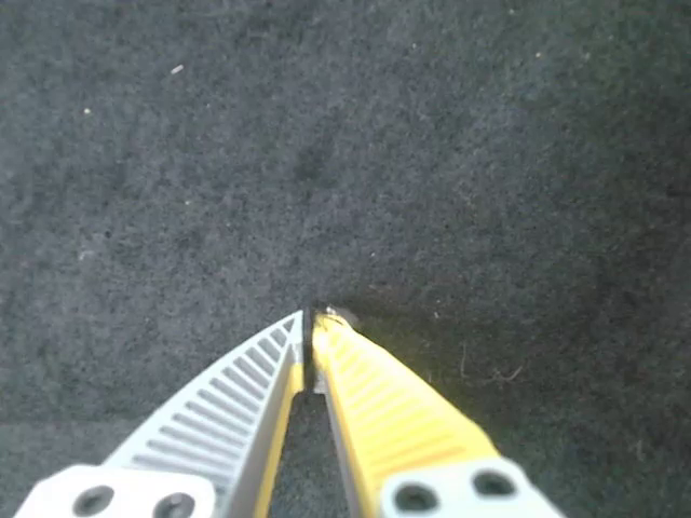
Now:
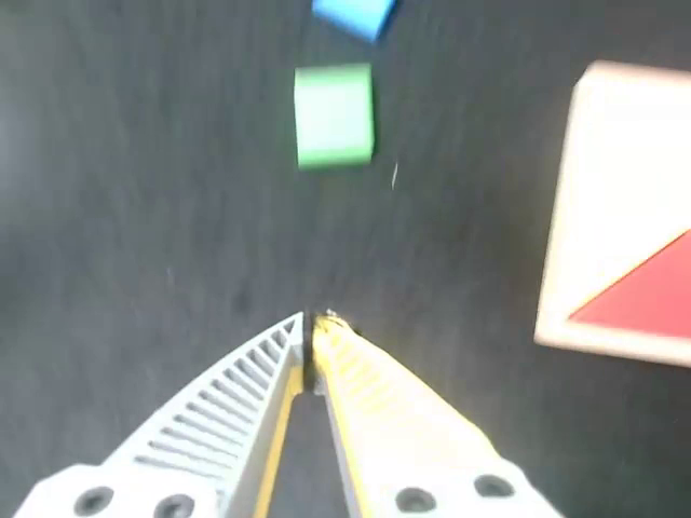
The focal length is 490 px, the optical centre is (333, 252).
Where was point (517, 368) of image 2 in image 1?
out of view
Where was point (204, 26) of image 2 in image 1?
out of view
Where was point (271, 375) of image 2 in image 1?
on the gripper
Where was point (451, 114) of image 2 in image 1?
out of view
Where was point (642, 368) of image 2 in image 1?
out of view
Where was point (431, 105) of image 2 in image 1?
out of view
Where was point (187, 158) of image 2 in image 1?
out of view
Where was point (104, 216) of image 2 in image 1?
out of view
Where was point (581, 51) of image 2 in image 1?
out of view
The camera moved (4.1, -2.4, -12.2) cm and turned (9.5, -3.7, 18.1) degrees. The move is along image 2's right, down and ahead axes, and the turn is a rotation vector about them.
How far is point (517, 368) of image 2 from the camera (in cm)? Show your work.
Same point in image 1: out of view, so can't triangulate
Estimated depth ~ 23.7 cm
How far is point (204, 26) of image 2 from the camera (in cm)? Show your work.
Same point in image 1: out of view, so can't triangulate
Estimated depth ~ 24.6 cm
